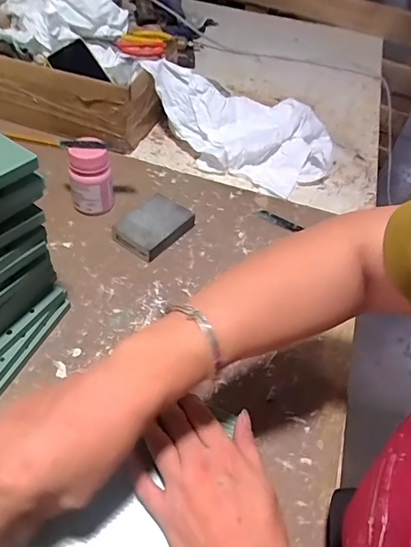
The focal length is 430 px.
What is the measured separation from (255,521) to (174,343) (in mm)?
131

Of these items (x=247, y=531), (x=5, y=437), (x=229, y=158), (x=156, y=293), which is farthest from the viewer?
(x=229, y=158)

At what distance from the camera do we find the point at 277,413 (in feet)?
1.515

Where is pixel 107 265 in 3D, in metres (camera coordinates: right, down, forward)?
(-0.130, -0.011, 0.574)

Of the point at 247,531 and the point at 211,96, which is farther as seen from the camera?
the point at 211,96

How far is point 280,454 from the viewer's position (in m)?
0.434

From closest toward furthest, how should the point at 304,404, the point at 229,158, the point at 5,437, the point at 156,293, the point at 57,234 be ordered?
the point at 5,437
the point at 304,404
the point at 156,293
the point at 57,234
the point at 229,158

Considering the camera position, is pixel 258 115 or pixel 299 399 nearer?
pixel 299 399

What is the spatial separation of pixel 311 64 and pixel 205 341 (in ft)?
3.221

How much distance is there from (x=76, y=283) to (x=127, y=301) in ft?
0.231

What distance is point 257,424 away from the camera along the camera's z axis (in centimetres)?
45.4

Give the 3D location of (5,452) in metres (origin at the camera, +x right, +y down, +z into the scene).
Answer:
(-0.111, 0.099, 0.242)

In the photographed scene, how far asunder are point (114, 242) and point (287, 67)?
0.753 m

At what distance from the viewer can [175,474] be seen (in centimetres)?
31.5

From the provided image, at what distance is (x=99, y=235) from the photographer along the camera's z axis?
1.990 ft

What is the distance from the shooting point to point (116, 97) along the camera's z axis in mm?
691

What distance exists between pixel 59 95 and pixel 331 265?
0.614 metres

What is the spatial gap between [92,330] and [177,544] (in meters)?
0.264

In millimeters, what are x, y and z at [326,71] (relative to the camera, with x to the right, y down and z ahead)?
(300, -503, 1061)

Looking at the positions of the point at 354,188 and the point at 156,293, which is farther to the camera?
the point at 354,188

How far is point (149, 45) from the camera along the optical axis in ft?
2.670

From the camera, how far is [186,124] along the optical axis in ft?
2.566

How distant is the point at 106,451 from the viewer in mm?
252
